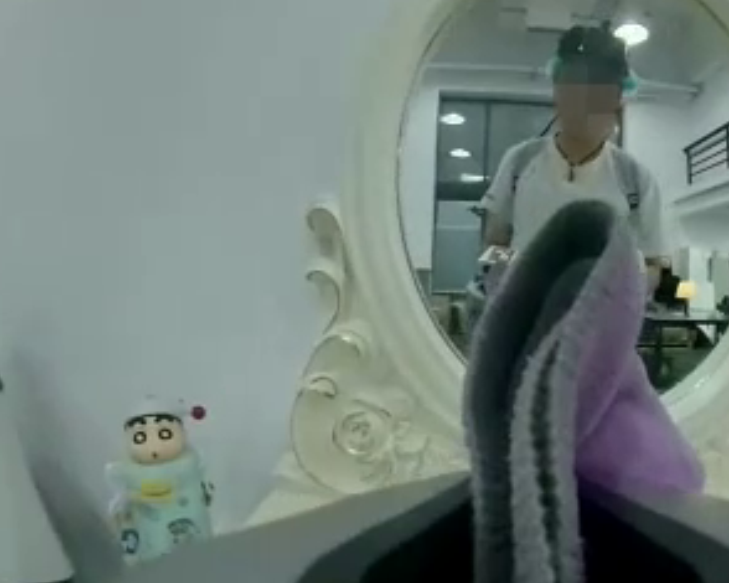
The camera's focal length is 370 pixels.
Is the spot at (598,494) more distant from the camera than 0.04 m?
Answer:
Yes.
I'd like the distance from the camera to the cloth seen at (561,378). [m] Number only.
Answer:
0.066
What's the distance from my viewpoint to the spot at (338,197)? [m] Number only.
Answer:
0.379
Distance of the spot at (722,472) from the lens? [m] Number only.
Answer:
0.273
How far away from the viewer does the spot at (202,28) sit? [m] Number only.
Answer:
0.417
Tell me how far into the scene the spot at (445,50) sits, measured from the camera. [m] Number only.
Answer:
0.375
